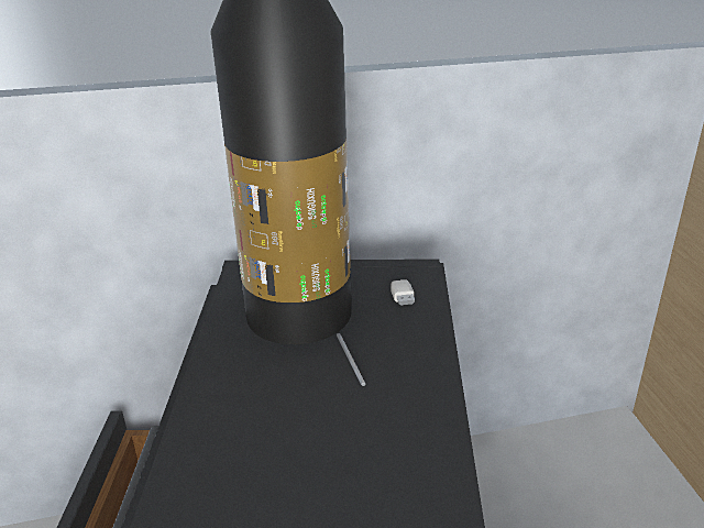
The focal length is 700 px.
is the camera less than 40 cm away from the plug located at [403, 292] no
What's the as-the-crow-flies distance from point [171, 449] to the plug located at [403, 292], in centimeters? 23.1
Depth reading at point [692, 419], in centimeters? 200.4
